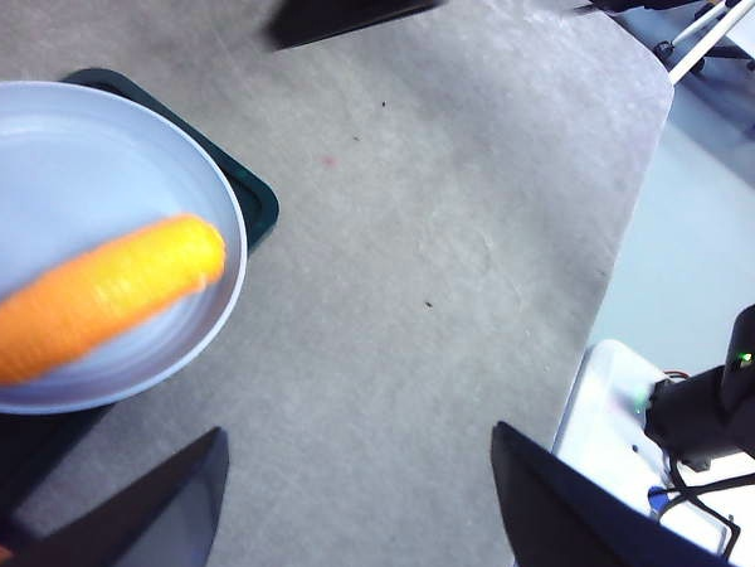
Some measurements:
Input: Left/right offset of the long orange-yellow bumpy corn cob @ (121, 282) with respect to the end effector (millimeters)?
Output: left: 127
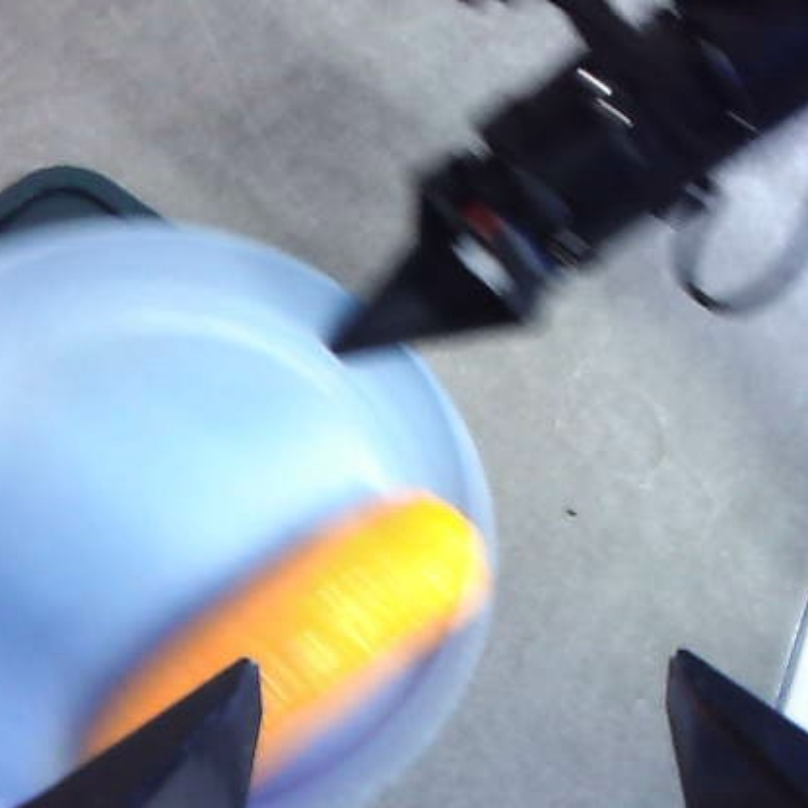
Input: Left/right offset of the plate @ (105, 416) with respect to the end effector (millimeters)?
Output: left: 126
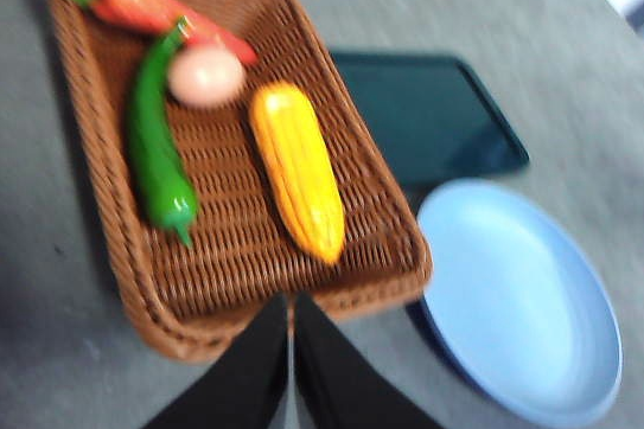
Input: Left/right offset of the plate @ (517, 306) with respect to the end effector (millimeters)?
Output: right: 187
